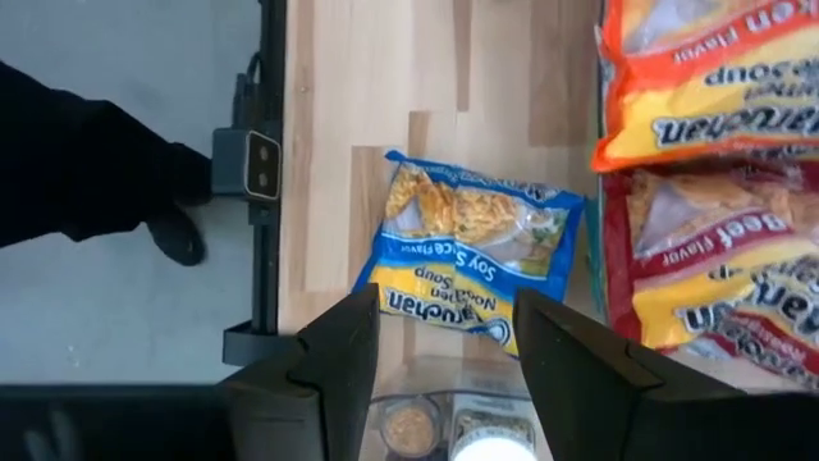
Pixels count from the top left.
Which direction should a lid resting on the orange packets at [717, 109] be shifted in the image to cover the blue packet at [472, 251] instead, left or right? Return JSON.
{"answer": "left"}
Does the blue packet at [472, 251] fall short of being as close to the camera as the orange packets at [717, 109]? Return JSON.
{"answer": "yes"}
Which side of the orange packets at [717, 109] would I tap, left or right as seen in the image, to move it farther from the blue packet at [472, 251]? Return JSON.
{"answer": "left"}
